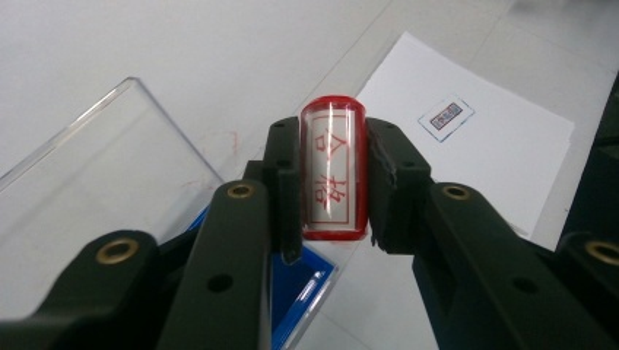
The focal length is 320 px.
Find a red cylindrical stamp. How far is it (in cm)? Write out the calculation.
Pixel: (333, 143)
Endpoints: (334, 96), (334, 239)
Size in the image = 239 − 96 = 143 px
True size ≈ 4.7 cm
Distance = focal length × true size / size in the image = 320 × 4.7 / 143 = 10.5 cm
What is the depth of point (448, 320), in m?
0.067
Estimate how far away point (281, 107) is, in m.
0.243
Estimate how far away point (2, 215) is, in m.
0.200
